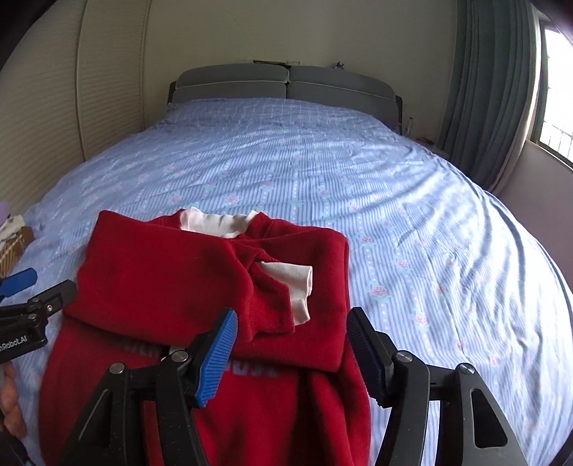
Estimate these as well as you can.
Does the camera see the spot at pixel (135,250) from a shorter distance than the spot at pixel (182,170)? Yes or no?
yes
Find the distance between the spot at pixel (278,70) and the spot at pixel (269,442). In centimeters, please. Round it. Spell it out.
one hundred ninety-five centimetres
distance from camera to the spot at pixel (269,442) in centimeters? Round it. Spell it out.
twelve centimetres
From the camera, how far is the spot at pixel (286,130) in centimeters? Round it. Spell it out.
eighty-one centimetres
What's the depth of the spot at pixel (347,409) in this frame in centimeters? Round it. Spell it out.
fourteen centimetres
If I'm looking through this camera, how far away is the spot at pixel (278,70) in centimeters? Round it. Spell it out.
one hundred forty-six centimetres
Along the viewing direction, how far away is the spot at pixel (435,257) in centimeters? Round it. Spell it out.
thirty centimetres
